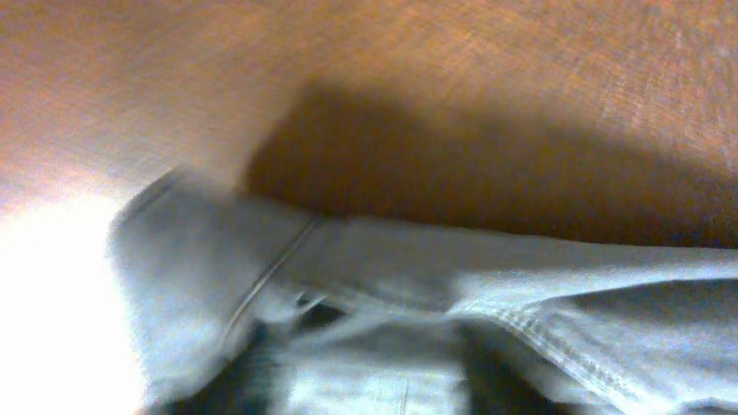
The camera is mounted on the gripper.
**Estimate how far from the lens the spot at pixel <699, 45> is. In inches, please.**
roughly 4.8 in

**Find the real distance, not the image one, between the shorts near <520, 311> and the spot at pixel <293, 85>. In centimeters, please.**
roughly 11.7 cm

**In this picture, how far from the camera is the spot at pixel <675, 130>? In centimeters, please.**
roughly 13.1 cm

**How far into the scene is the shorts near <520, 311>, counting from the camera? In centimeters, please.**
roughly 14.3 cm

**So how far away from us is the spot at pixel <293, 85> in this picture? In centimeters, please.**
roughly 12.2 cm

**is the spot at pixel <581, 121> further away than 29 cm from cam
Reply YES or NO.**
NO

